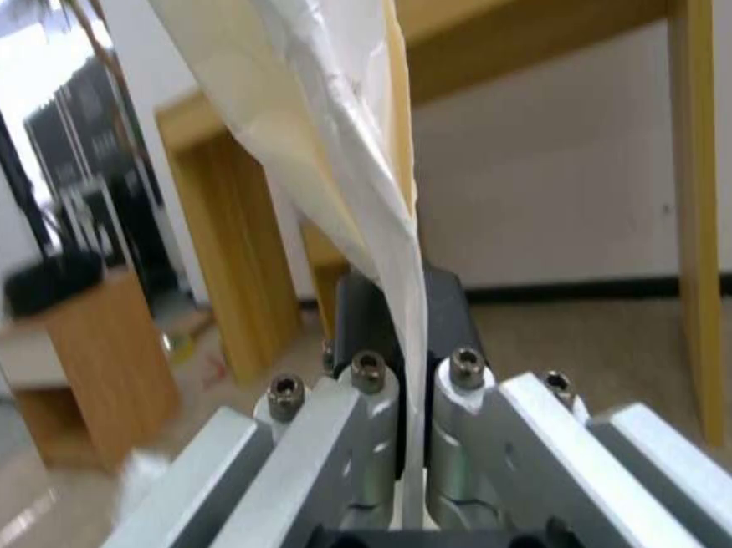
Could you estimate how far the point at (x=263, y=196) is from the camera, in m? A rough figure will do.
1.65 metres

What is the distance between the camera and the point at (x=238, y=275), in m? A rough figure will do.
1.53 metres

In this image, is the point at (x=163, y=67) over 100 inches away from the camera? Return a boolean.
false

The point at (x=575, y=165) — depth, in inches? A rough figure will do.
47 inches

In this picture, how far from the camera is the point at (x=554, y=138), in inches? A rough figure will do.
47 inches

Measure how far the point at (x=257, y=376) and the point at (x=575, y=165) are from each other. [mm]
1199 millimetres

